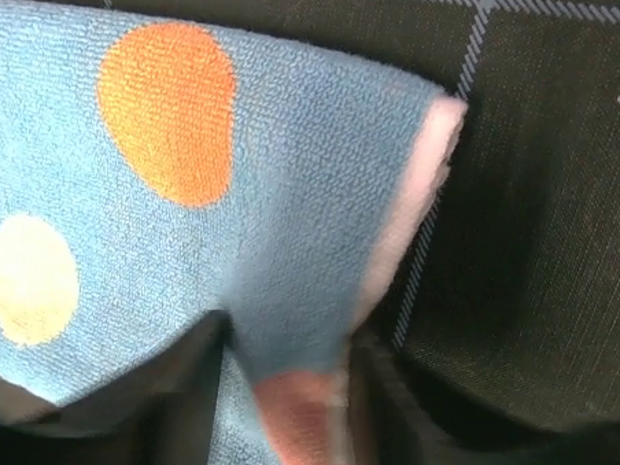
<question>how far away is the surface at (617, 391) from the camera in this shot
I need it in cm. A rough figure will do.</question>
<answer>Estimated at 12 centimeters.</answer>
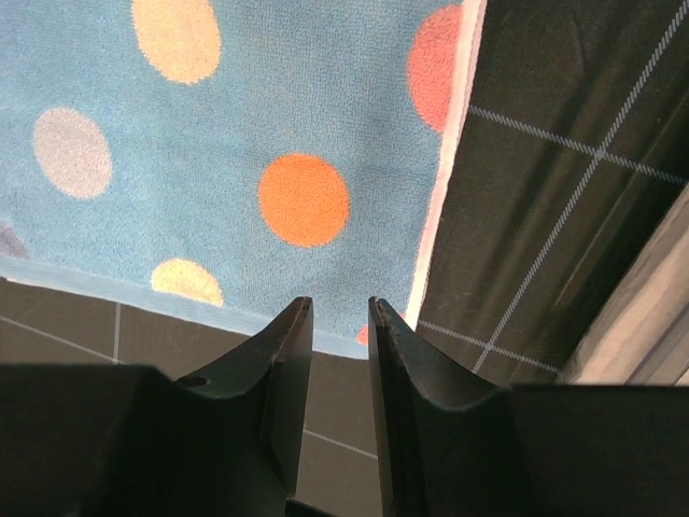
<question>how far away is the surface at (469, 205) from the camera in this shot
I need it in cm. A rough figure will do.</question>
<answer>Estimated at 20 centimeters.</answer>
